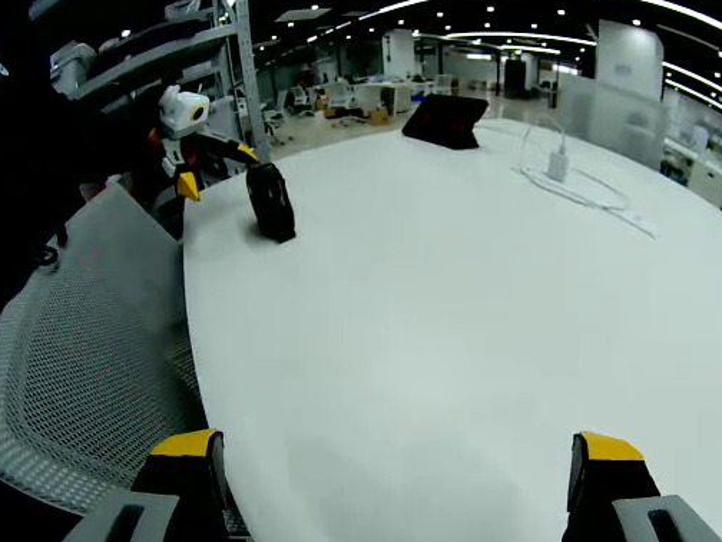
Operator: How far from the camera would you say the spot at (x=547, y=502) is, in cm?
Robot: Approximately 11.1 cm.
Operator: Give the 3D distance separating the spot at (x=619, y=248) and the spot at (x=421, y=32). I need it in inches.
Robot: 249.6 in
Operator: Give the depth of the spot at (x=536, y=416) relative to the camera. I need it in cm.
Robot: It's about 15.8 cm away.
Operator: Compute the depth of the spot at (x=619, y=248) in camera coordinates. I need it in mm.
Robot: About 285 mm.
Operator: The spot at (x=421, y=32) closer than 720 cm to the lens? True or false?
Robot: true
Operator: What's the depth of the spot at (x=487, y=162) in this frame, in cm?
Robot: Maybe 53.4 cm.
